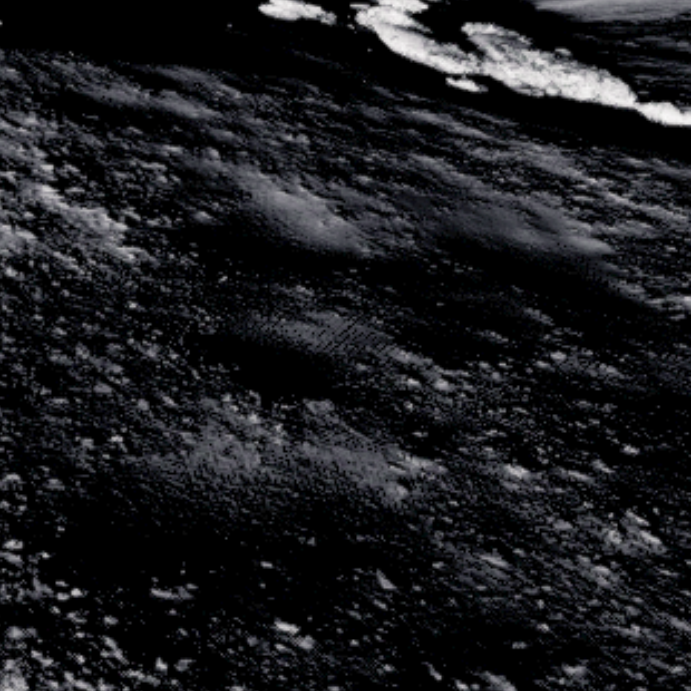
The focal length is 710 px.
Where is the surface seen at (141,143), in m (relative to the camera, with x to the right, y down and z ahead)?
(-1.45, -1.47, 5.05)

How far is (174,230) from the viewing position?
166 inches

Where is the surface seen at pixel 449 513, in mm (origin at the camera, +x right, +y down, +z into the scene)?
(372, 558, 2621)

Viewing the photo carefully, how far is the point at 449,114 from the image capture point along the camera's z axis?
7.01 m

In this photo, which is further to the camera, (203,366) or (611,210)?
(611,210)

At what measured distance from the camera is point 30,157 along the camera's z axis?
15.1ft

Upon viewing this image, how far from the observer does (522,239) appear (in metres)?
4.91

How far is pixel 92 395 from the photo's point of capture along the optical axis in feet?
9.63

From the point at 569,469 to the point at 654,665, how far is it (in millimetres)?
817

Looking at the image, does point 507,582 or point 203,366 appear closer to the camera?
point 507,582

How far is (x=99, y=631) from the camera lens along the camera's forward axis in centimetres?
212

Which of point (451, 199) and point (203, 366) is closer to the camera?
point (203, 366)

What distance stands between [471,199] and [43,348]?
10.9 ft

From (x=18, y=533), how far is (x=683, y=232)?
490 cm

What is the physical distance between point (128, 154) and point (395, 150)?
222 centimetres

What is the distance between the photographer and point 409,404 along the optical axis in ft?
10.3

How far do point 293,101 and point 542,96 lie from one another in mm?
4379

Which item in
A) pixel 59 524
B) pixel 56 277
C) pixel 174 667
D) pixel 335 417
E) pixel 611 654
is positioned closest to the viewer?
pixel 174 667

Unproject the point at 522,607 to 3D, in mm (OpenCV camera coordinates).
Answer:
(550, 768, 2326)

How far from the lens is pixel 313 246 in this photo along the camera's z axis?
434cm

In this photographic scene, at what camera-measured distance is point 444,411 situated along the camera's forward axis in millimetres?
3125

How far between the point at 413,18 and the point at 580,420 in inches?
327

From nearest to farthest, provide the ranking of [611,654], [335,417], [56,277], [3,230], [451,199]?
[611,654] → [335,417] → [56,277] → [3,230] → [451,199]
